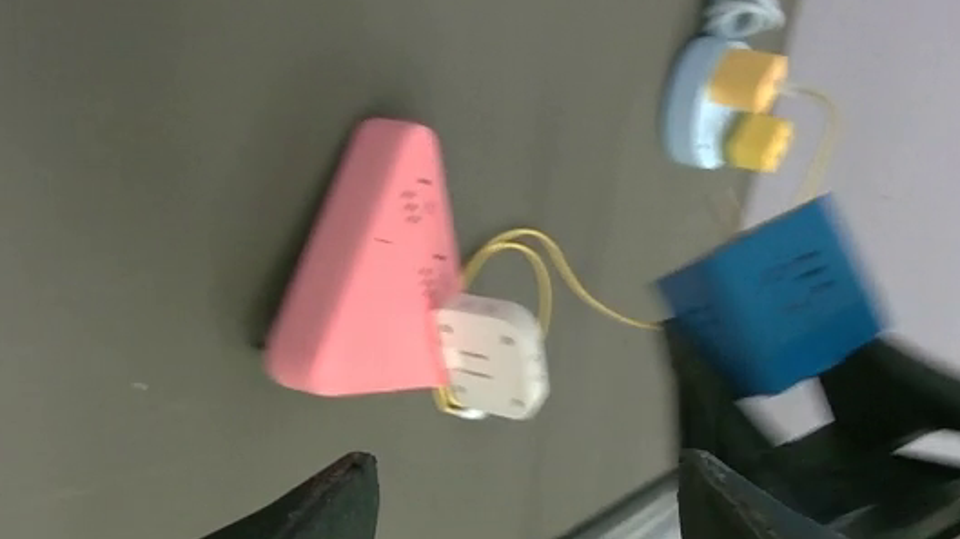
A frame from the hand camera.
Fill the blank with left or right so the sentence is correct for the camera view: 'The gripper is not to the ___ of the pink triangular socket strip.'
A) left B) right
A)
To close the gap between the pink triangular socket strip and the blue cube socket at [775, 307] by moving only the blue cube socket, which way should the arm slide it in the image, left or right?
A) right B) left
B)
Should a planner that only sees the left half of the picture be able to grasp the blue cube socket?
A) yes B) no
B)
